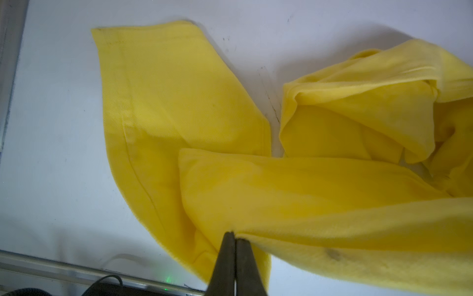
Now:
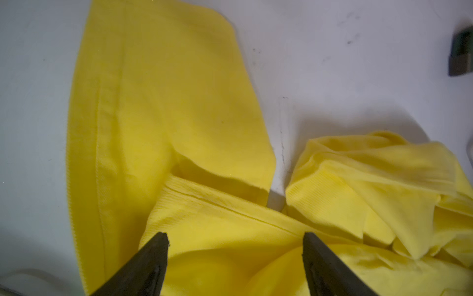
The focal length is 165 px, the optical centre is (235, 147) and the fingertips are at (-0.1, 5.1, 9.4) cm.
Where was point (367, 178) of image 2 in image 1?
[338, 94]
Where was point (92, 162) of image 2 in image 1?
[128, 158]
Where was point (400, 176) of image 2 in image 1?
[373, 80]
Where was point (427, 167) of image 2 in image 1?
[400, 62]
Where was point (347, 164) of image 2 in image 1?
[314, 88]
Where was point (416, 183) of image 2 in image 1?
[389, 79]
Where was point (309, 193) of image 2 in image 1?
[301, 134]
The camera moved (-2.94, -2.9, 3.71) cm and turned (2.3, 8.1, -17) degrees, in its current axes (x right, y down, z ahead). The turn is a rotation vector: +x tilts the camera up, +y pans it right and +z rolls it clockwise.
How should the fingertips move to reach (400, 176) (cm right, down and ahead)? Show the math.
Match in image 1: (373, 80)
Lens distortion: small
Without the rotation = (373, 80) rotated by (-2.3, -8.1, 17) degrees = (347, 129)
Shift in x = 347 - 400 = -53 px
Pixels from centre = 347 - 235 = 112 px
Depth = (focal length * move right - pixels from centre * move ahead) / shift = (165 * (-2.94) - 112 * 3.71) / (-53) = (-485.1 - 415.52) / (-53) = -900.62 / (-53) = 17.0 cm
Right of the camera ≈ 17.0 cm
Down from the camera ≈ 2.8 cm
Offset = (right, down, depth) - fingertips = (17.0, 2.8, 17.0) - (-0.1, 5.1, 9.4) = (17.1, -2.3, 7.6) cm
Would closing now pinch that exact spot? no
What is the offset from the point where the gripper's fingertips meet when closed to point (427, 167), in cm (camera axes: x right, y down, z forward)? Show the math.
Match in image 1: (400, 62)
Lens distortion: small
Without the rotation = (400, 62) rotated by (-2.3, -8.1, 17) degrees = (371, 121)
Shift in x = 371 - 427 = -56 px
Pixels from centre = 371 - 235 = 136 px
Depth = (focal length * move right - pixels from centre * move ahead) / shift = (165 * (-2.94) - 136 * 3.71) / (-56) = (-485.1 - 504.56) / (-56) = -989.66 / (-56) = 17.7 cm
Right of the camera = (x - centre x) * depth / focal length = (427 - 235) * 17.7 / 165 = 20.6 cm
Down from the camera = (y - centre y) * depth / focal length = (167 - 147) * 17.7 / 165 = 2.1 cm
Offset = (right, down, depth) - fingertips = (20.6, 2.1, 17.7) - (-0.1, 5.1, 9.4) = (20.7, -3.0, 8.3) cm
Would closing now pinch that exact spot? no
